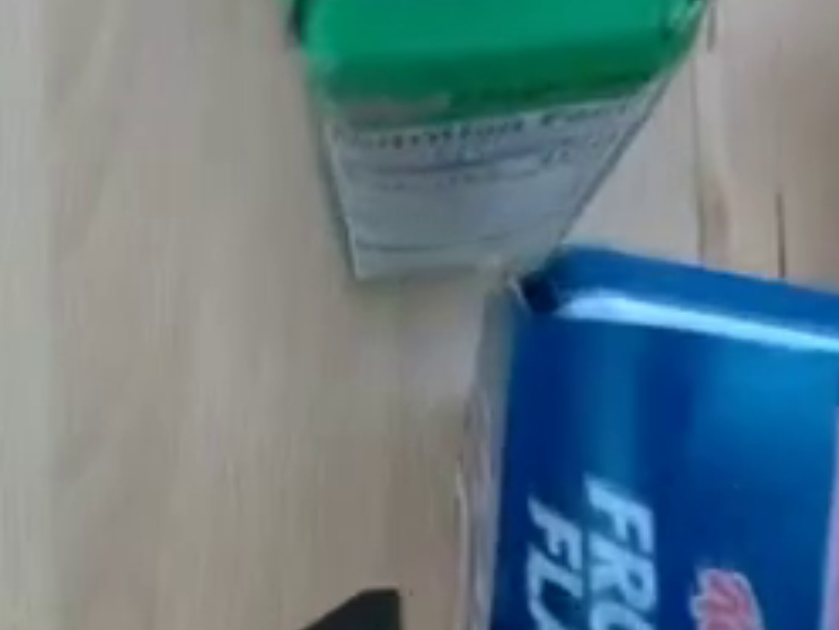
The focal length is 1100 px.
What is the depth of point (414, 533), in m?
0.214
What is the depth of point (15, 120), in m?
0.207
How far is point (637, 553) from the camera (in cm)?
8.4
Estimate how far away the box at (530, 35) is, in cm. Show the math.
Real span: about 3.6 cm
Endpoints: (301, 60), (698, 18)
Apparent span = sqrt((698 - 301)^2 + (60 - 18)^2) = 399 px
Depth = focal length * real span / apparent span = 1100 * 3.6 / 399 = 9.9 cm
